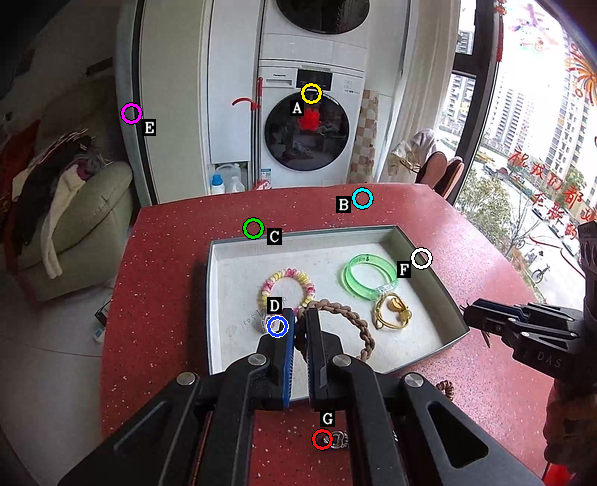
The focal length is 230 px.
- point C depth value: 14.9 inches
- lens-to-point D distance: 9.7 inches
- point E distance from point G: 45.5 inches
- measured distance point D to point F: 8.9 inches
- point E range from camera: 24.8 inches
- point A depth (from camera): 39.9 inches
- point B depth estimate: 19.4 inches
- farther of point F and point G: Point F
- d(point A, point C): 41.4 inches
